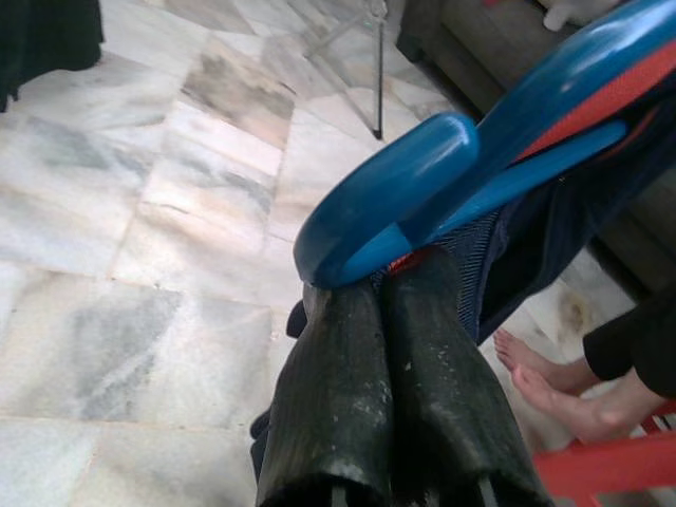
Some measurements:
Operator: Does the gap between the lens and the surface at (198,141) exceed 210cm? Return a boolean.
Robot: False
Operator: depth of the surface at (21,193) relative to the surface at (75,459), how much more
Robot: 15.9cm
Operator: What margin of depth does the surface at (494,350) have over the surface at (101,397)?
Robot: 35.5cm
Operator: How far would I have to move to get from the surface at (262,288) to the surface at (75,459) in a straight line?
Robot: 41.4cm
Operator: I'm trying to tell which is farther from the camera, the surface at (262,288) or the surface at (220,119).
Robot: The surface at (220,119)
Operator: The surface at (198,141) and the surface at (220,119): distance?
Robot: 10.5cm
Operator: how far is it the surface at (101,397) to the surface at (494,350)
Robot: 82.5cm
